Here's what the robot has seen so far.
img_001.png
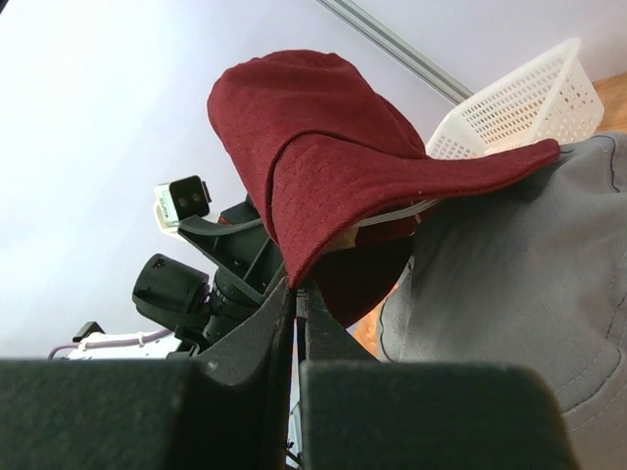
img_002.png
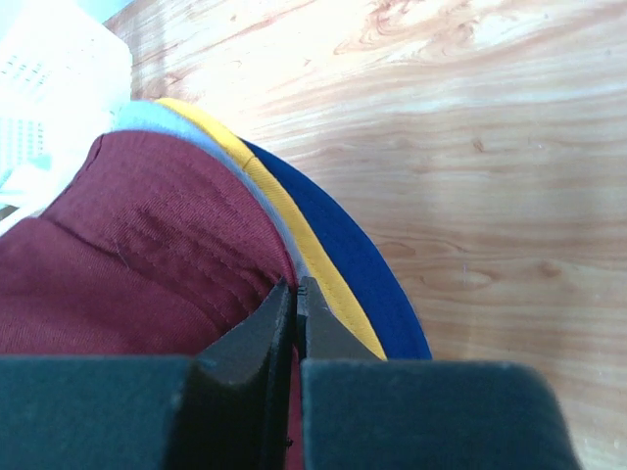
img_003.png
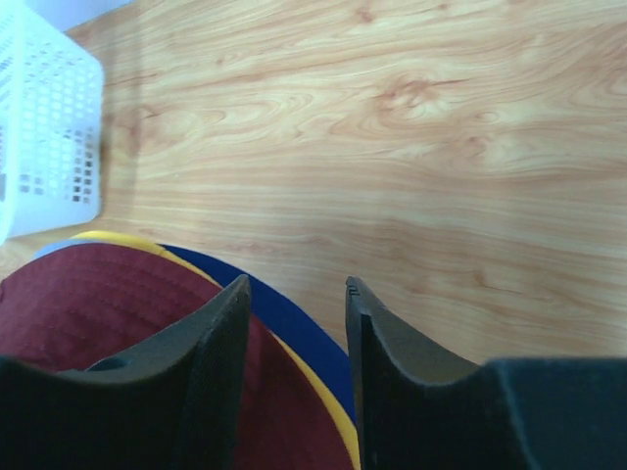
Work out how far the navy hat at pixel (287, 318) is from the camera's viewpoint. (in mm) 177 millimeters
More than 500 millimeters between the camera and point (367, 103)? no
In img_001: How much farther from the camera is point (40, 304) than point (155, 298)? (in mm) 462 millimeters
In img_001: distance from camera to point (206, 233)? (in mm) 345 millimeters
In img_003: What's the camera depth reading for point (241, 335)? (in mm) 123 millimeters
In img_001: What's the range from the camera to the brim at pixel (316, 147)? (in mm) 155 millimeters
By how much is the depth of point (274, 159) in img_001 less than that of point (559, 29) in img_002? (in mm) 70 millimeters
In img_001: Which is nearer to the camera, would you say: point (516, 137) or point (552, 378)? point (552, 378)
